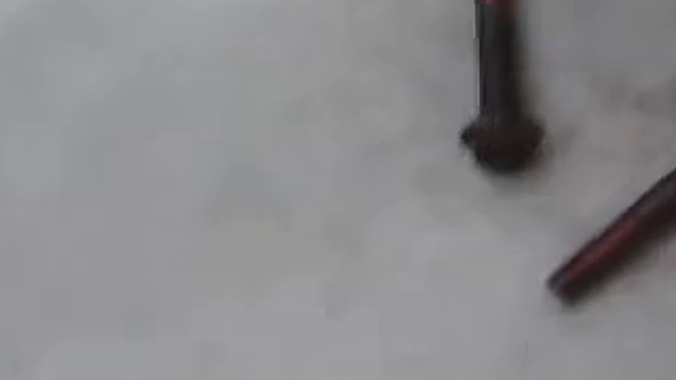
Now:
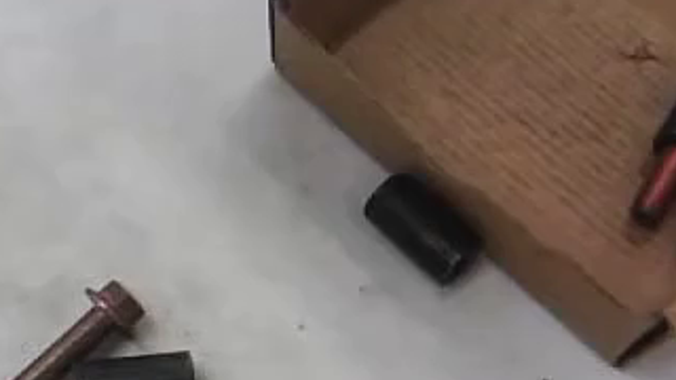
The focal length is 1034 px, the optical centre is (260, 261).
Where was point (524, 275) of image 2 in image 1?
out of view
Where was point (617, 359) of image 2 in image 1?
out of view
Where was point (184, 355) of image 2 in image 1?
out of view
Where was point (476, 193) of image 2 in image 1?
out of view
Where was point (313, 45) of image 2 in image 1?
out of view
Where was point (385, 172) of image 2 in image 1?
out of view
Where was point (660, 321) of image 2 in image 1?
out of view
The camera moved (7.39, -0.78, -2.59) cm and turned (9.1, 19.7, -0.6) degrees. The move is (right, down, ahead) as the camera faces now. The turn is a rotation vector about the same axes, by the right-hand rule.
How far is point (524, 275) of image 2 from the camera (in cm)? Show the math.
In image 1: out of view, so can't triangulate
Depth ≈ 30.4 cm
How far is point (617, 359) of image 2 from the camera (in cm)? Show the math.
In image 1: out of view, so can't triangulate
Depth ≈ 30.0 cm
